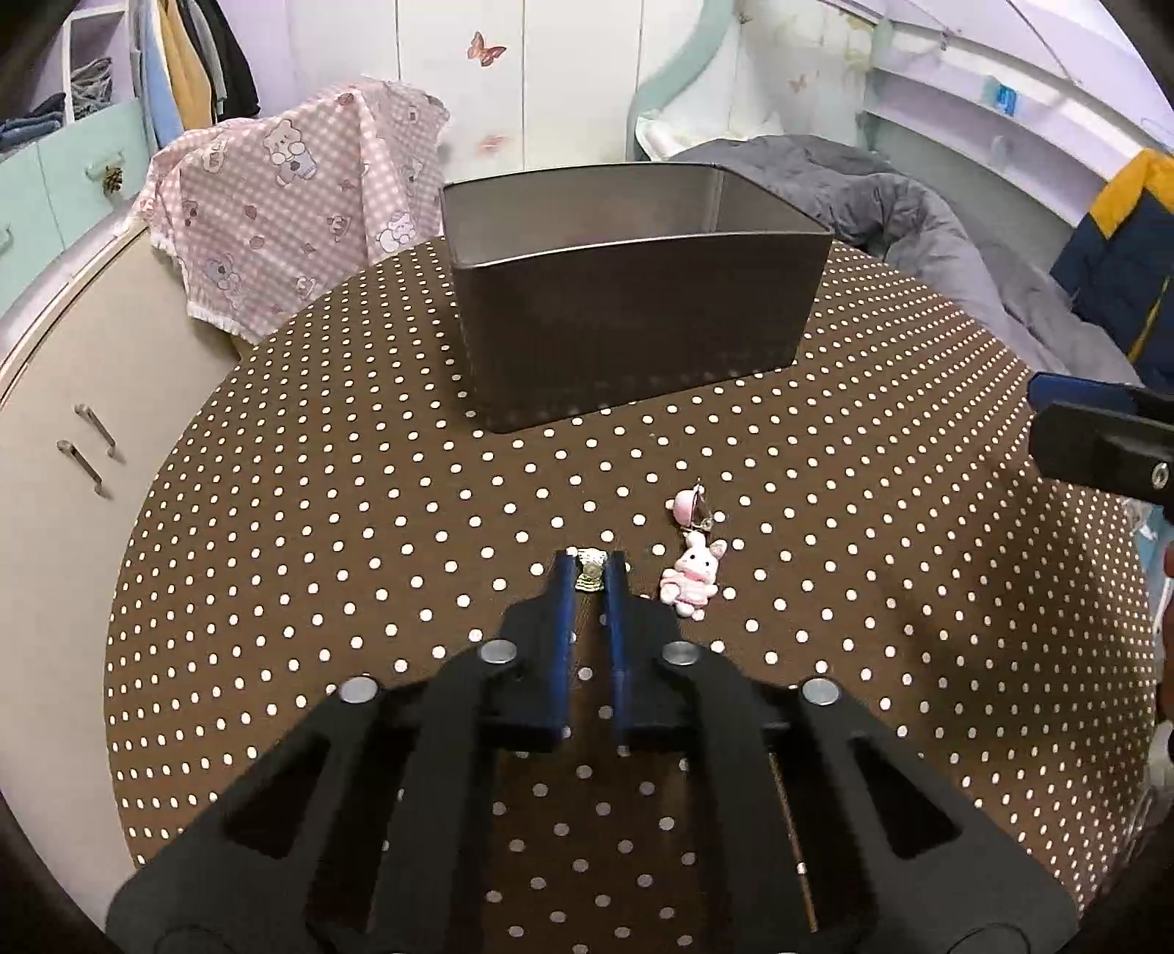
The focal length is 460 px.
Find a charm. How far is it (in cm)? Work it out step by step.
Pixel: (593, 558)
Opposite edges: (589, 592), (592, 548)
Span in pixels = sqrt((592 - 589)**2 + (592 - 548)**2) = 44 px
Real span ~ 1.3 cm
Distance = focal length * real span / span in pixels = 460 * 1.3 / 44 = 13.6 cm
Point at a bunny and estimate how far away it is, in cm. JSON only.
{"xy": [687, 588], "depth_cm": 12.0}
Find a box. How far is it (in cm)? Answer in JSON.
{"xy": [605, 286], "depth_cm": 13.0}
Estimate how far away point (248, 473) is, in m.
0.15
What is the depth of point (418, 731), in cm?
6.1
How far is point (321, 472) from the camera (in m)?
0.15
